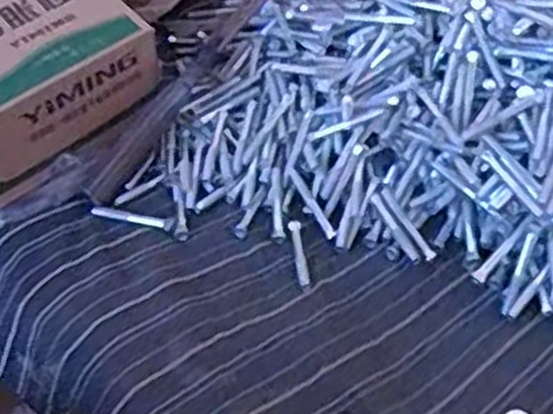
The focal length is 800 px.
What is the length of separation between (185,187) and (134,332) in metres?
0.119

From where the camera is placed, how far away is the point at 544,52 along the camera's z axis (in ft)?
1.749

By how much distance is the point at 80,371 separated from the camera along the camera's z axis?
0.469 meters

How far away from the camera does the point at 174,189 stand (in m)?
0.551

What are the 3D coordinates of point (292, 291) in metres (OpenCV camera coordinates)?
(0.010, 0.053, 0.500)

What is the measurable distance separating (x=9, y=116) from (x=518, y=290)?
13.25 inches

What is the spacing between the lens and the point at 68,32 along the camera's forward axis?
0.536m

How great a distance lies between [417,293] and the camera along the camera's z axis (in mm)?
509

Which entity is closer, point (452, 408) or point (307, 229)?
point (452, 408)

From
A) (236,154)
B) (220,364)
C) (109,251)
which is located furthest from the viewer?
(236,154)

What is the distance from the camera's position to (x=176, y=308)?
1.581 ft

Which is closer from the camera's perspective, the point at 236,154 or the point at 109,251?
the point at 109,251

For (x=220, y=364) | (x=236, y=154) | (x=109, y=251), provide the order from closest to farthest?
(x=220, y=364) < (x=109, y=251) < (x=236, y=154)

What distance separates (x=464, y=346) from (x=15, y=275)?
0.289m

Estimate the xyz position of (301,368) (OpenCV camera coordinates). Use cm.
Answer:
(1.4, 9.2, 45.9)

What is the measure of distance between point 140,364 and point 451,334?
0.611 feet

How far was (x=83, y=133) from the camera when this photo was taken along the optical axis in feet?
1.831

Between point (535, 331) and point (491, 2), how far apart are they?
22.0 cm

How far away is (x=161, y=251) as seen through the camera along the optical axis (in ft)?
1.693

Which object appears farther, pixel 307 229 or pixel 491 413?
pixel 307 229

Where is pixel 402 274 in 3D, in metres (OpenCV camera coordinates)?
(0.080, 0.043, 0.517)

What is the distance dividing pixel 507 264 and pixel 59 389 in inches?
11.17

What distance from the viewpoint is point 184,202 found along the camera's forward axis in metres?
0.545
